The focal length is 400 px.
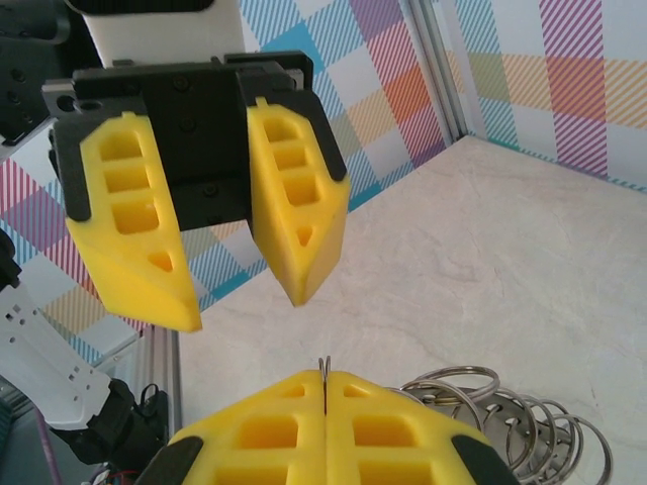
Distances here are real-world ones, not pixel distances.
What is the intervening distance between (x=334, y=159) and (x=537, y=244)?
50.0 centimetres

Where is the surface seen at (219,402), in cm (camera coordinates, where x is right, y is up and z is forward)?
(-14.7, -23.6, 58.8)

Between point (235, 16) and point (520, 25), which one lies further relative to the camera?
point (520, 25)

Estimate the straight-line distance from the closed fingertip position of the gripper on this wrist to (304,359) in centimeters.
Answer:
49.9

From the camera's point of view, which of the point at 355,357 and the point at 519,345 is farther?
the point at 355,357

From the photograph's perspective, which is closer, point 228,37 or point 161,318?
point 161,318

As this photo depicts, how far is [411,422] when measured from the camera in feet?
0.22

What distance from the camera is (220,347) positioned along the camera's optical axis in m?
0.68

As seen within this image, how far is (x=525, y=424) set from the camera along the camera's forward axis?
36.2 cm

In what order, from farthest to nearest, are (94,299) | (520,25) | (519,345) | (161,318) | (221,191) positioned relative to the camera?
(94,299), (520,25), (519,345), (221,191), (161,318)

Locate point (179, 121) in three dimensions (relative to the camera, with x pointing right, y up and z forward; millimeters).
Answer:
(-51, 44, 144)

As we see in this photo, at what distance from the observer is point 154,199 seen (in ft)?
0.35

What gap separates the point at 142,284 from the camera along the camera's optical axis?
3.81 inches

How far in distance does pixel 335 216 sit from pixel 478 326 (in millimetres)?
428

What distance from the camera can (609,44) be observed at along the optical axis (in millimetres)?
466

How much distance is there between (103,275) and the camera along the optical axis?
0.328ft

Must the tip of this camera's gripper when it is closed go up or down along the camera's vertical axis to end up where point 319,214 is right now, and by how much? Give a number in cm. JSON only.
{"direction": "up", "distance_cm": 4.4}

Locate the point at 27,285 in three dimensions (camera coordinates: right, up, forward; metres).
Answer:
(-0.528, -0.076, 0.714)

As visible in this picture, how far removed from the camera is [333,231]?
0.386ft

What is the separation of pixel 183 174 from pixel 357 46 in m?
0.67

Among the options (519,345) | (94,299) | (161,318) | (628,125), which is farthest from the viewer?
(94,299)

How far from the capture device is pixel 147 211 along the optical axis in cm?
10.6

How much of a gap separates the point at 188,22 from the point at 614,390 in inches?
17.79

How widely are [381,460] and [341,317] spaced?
0.55 metres

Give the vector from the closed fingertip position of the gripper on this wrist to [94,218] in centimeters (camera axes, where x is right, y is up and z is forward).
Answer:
(-5.8, 4.1, 0.7)

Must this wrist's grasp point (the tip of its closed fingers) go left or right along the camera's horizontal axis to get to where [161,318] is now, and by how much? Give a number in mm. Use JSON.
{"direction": "left", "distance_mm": 42}

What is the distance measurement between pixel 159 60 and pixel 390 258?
21.31 inches
